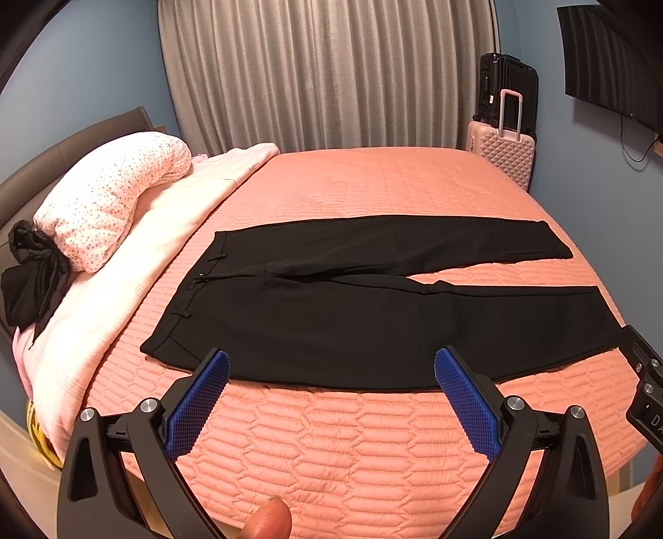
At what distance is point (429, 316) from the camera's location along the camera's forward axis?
0.374m

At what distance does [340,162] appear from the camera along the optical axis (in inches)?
39.82

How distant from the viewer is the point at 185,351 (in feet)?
1.161

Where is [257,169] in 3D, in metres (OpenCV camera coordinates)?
(-0.349, -0.494, 1.067)

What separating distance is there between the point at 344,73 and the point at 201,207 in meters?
1.268

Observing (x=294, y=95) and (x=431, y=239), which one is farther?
(x=294, y=95)

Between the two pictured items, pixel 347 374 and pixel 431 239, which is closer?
pixel 347 374

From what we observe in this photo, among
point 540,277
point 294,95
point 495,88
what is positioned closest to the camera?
point 540,277

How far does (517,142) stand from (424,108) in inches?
25.63

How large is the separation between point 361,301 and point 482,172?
2.864 feet

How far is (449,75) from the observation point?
114.9 centimetres

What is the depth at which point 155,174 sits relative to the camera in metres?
0.757

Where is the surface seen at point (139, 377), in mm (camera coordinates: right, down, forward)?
(-334, 170, 322)

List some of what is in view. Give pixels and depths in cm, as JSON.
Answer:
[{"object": "pink quilted bedspread", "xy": [373, 435], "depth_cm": 25.6}]

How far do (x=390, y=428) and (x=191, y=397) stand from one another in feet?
0.852

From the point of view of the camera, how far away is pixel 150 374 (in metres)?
0.328

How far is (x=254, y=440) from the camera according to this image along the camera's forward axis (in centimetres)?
25.9

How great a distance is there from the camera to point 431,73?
1.166 meters
